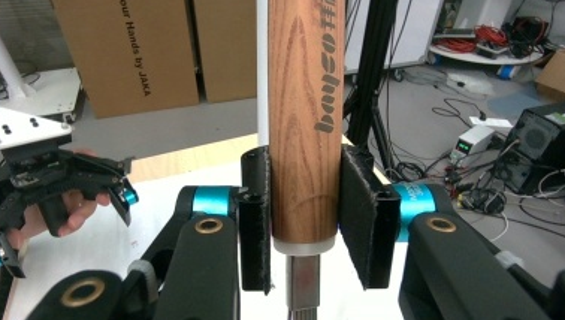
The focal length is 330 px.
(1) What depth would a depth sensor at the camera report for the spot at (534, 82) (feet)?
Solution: Approx. 7.7 feet.
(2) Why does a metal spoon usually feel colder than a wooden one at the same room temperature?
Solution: Metal conducts heat away from the skin more quickly than wood does.
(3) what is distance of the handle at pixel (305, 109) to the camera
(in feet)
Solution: Approx. 0.3 feet.
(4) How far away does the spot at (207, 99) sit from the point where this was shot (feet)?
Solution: Approx. 7.0 feet.
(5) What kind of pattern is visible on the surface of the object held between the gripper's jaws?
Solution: The surface shows a wood grain pattern with dark lettering printed on it.
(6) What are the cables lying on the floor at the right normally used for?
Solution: Carrying electrical power or data
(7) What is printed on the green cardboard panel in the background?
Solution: The cardboard panel is brown rather than green, and its printed text includes the words "Your Hands by JAKA".
